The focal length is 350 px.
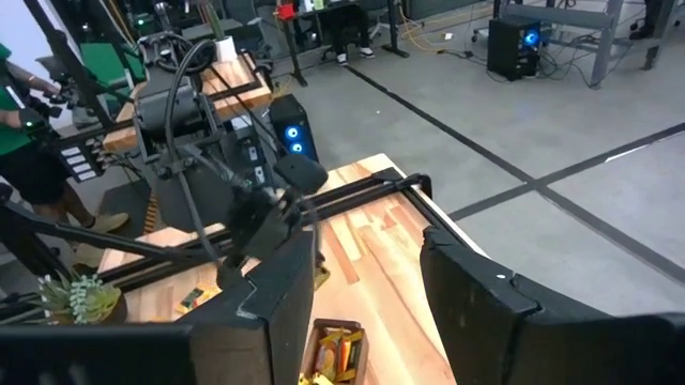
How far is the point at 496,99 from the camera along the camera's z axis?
309.6cm

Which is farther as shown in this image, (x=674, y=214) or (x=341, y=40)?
(x=341, y=40)

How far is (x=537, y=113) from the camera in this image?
2765 mm

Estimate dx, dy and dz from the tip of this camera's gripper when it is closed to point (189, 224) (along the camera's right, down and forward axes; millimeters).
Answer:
(-148, 13, 208)

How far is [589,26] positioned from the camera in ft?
9.240

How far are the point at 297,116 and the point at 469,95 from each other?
1.850 m

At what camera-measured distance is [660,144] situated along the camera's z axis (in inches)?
85.48

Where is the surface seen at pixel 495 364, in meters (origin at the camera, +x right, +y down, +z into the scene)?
(0.030, 0.034, 0.067)

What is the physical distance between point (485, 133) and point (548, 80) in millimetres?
1146

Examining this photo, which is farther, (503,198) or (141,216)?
(141,216)

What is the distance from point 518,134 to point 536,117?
0.315 metres

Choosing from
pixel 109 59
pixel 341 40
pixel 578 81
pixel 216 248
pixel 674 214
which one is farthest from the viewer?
pixel 341 40

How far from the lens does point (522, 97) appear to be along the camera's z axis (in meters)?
3.036

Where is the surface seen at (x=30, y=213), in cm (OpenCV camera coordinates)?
(-54.0, 4.2, 59.9)

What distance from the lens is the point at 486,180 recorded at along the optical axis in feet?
7.236

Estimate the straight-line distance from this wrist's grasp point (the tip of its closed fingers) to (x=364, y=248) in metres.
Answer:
0.603

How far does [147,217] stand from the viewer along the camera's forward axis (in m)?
2.345

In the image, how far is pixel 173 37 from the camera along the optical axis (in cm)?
48.3

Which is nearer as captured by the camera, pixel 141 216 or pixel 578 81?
pixel 141 216

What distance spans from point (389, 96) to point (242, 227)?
345.3 cm

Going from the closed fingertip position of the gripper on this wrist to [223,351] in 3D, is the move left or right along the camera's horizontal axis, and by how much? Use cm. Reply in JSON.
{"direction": "left", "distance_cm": 2.4}

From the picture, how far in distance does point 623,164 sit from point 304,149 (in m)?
1.999

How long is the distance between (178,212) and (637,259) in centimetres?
194.8

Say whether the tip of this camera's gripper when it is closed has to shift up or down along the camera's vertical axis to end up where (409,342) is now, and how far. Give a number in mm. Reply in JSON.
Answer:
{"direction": "down", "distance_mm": 213}

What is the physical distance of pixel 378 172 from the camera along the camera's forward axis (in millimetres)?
878

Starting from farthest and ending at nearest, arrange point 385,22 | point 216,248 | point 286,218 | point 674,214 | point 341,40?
point 385,22 → point 341,40 → point 674,214 → point 216,248 → point 286,218

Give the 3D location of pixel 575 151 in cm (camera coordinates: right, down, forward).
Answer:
(155.3, -25.3, 228.3)
